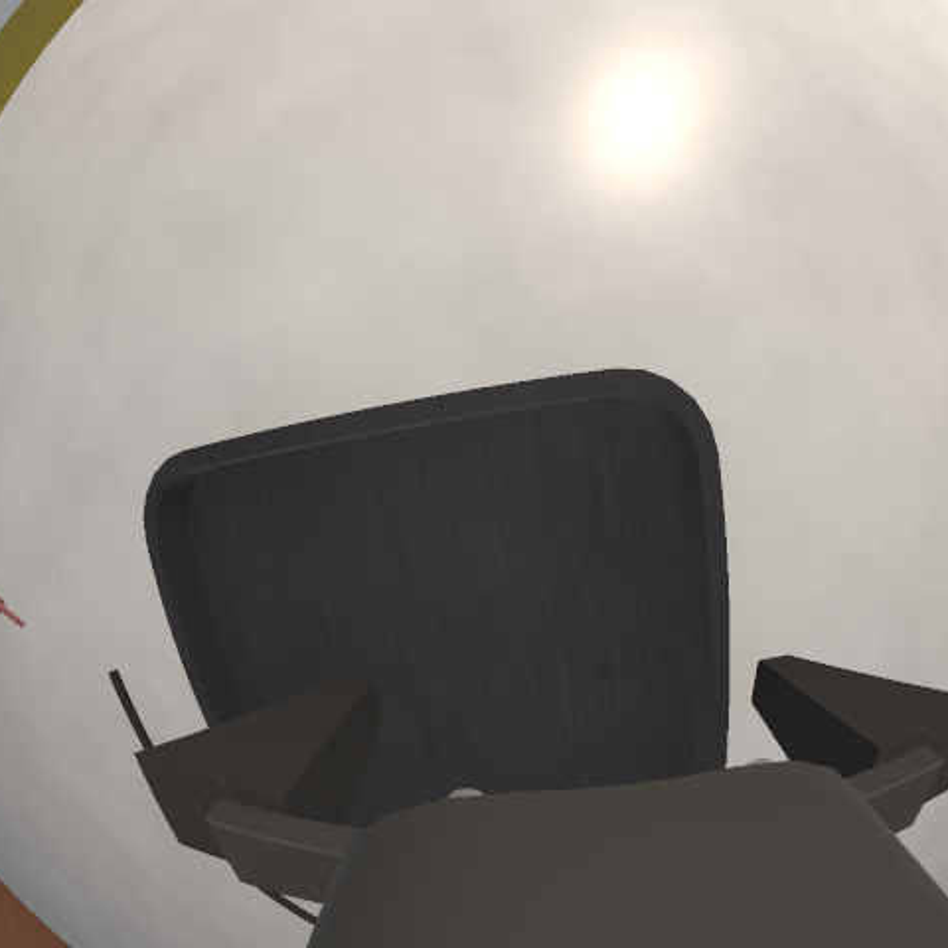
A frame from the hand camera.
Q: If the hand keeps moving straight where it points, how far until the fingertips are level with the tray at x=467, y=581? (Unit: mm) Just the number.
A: 11
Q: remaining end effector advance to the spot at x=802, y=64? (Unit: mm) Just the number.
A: 15
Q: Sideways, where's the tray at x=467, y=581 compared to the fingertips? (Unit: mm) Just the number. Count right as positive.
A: -24
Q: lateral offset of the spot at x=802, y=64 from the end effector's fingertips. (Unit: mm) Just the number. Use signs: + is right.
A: 83
